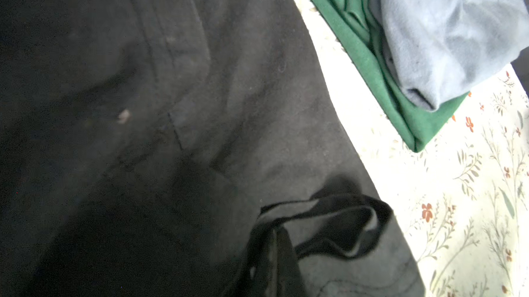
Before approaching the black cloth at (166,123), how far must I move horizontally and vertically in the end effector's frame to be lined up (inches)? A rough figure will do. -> 2 in to the left, 2 in up
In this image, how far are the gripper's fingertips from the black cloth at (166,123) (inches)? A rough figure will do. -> 3 in
